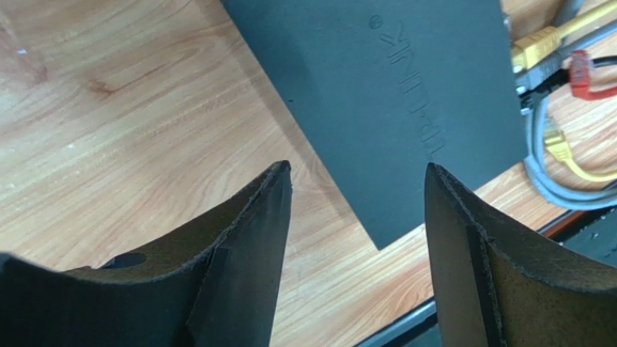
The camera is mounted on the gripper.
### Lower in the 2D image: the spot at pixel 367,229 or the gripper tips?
the spot at pixel 367,229

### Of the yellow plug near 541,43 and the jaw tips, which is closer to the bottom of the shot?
the jaw tips

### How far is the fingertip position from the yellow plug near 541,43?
roughly 133 mm

